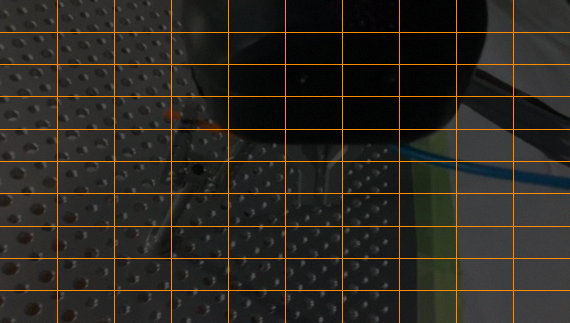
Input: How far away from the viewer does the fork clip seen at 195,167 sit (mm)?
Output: Somewhere near 196mm.
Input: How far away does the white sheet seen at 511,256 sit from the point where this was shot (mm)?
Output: That's 435mm.
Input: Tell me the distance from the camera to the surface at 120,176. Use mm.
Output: The depth is 305mm.
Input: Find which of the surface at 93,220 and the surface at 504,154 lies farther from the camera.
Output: The surface at 504,154 is the more distant one.
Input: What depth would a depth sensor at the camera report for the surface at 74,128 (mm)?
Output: Close to 299mm.
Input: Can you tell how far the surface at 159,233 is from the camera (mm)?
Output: Maybe 270mm.
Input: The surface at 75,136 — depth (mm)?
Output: Its depth is about 303mm.
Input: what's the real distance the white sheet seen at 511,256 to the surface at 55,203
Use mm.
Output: Close to 428mm.
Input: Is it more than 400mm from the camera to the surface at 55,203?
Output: no
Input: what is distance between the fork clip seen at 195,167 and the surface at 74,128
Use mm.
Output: Around 155mm.
